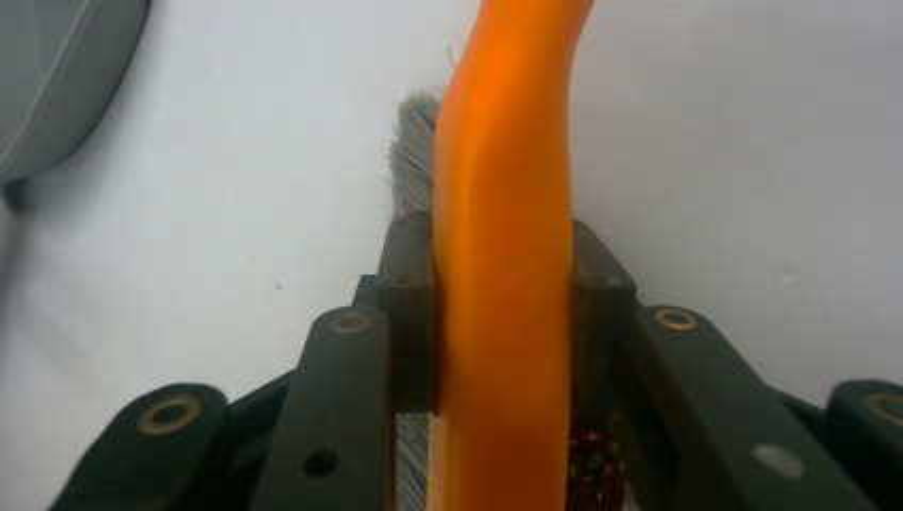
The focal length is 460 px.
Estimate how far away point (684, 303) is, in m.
0.104
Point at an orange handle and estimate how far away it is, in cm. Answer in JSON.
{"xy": [507, 265], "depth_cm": 7.5}
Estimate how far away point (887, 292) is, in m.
0.088
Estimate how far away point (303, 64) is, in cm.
16.3
